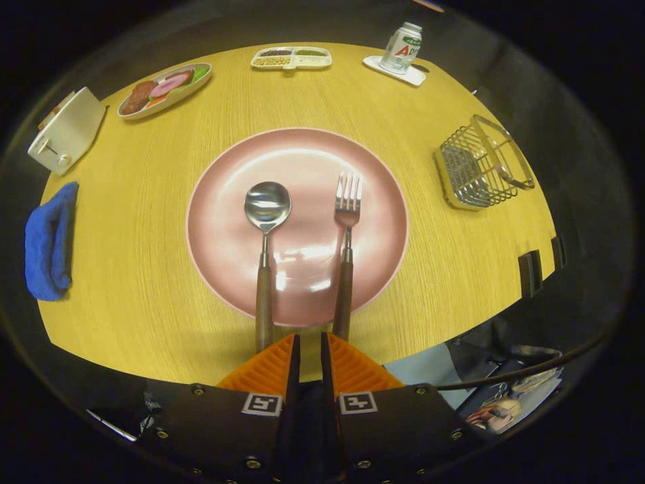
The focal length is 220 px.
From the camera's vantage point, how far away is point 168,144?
0.728ft

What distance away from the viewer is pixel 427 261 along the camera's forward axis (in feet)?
0.726

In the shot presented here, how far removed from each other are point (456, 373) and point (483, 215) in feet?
4.165

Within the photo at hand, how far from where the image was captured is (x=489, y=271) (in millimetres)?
229

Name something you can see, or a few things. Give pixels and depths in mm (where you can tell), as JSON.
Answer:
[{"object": "matching wooden-handled fork", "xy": [346, 242], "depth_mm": 202}, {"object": "yellow wooden bench", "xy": [146, 202], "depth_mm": 198}, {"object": "round pink plate", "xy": [227, 202], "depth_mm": 199}, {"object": "wire cutlery holder", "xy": [479, 165]}, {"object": "wooden-handled metal spoon", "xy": [265, 232], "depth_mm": 193}]

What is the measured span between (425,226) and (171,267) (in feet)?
0.913

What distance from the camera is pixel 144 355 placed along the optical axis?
0.498 feet

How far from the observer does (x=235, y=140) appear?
233 millimetres

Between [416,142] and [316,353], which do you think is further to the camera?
[416,142]

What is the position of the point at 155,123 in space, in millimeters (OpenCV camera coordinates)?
(-270, -232, 230)

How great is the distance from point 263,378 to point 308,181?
198 mm

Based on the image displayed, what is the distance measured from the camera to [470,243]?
0.770 feet

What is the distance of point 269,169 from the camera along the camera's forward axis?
213 mm

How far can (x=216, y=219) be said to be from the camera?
0.631 ft

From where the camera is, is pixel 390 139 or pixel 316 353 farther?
pixel 390 139

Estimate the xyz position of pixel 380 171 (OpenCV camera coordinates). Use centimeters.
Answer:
(6.0, -8.4, 21.0)

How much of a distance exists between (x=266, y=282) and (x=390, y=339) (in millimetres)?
140
